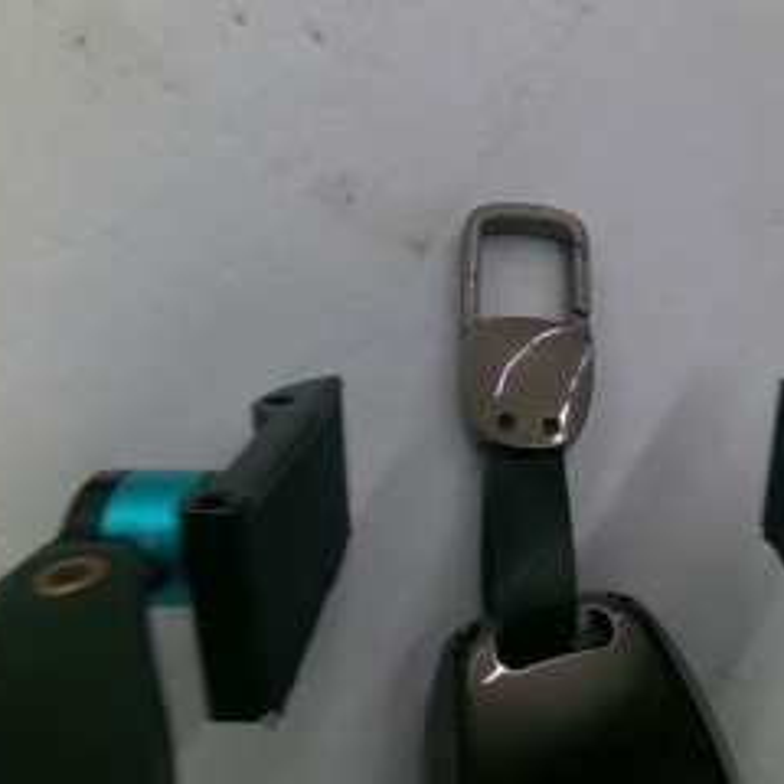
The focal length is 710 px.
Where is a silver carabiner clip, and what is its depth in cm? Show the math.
Position in the image: (527, 354)
Opposite edges: (462, 325), (586, 325)
Apparent size = 586 − 462 = 124 px
Real size ≈ 2.1 cm
Depth = focal length × real size / apparent size = 710 × 2.1 / 124 = 12.0 cm
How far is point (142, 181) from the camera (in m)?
0.118
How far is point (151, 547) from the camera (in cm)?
7.1
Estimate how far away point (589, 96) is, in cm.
13.4
